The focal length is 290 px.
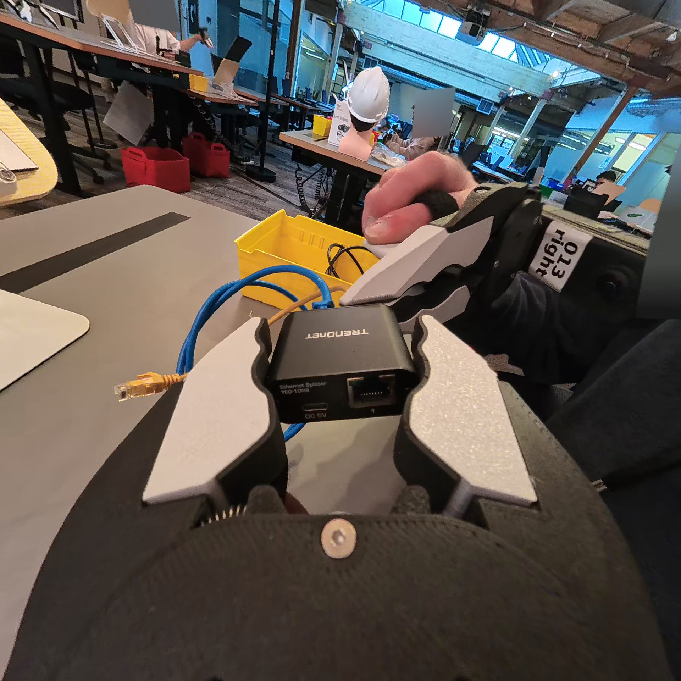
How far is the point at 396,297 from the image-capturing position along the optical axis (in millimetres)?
143

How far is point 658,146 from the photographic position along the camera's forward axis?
497.4 cm

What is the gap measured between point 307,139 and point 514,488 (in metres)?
1.971

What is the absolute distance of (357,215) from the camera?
3.215 meters

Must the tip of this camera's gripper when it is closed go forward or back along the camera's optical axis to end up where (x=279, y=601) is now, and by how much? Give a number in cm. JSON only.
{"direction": "back", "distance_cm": 10.1}

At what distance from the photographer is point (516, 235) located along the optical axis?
185 millimetres

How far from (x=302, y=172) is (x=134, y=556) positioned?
15.549 feet

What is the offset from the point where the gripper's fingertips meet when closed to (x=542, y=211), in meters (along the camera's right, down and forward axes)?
(0.132, -0.074, 0.045)

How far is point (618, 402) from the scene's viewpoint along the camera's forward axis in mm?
252

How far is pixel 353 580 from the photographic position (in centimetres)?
4.4

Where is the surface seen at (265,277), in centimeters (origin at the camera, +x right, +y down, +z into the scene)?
(-12.4, -10.3, 47.0)

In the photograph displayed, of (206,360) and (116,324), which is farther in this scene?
(116,324)

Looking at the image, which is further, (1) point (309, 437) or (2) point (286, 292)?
(1) point (309, 437)

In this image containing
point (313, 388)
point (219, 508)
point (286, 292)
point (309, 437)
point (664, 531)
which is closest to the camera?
point (219, 508)

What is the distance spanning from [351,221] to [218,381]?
3.111 metres

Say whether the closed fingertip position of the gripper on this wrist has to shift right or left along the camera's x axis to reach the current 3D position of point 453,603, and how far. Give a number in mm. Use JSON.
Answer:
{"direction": "right", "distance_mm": 16}

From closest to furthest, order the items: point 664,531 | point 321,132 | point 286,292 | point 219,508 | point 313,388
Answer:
point 219,508, point 313,388, point 664,531, point 286,292, point 321,132

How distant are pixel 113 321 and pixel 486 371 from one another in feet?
1.548

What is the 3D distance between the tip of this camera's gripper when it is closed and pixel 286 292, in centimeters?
17.4

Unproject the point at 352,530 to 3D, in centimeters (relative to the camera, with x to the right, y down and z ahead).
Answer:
(0.2, 3.4, 5.0)

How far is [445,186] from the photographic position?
186mm

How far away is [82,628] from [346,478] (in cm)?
29.9

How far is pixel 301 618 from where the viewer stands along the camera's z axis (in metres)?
0.041

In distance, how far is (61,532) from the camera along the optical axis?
0.054 metres

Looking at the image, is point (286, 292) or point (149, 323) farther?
point (149, 323)

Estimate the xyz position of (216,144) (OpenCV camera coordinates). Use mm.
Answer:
(-1289, -2028, 2962)

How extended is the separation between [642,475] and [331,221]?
1925 mm
